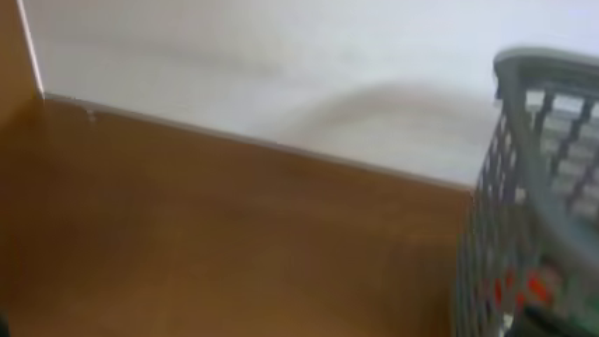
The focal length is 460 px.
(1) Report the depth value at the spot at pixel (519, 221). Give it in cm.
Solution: roughly 35.2 centimetres
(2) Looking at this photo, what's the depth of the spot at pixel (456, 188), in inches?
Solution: roughly 28.5 inches
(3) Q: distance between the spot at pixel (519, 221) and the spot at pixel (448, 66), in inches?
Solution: roughly 12.7 inches
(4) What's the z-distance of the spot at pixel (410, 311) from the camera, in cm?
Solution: roughly 53.2 centimetres
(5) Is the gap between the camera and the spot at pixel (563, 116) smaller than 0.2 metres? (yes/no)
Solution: no
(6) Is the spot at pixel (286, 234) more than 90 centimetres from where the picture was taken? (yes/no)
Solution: no
